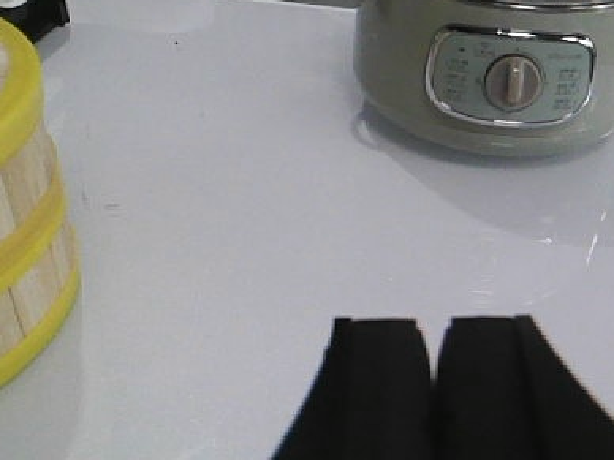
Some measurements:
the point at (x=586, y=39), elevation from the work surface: 11.6 cm
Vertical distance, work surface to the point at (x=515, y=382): 25.7 cm
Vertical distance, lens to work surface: 33.4 cm
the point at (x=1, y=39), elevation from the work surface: 14.0 cm
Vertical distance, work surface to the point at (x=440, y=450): 25.8 cm
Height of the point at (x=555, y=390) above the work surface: 26.1 cm
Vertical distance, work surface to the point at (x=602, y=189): 0.0 cm
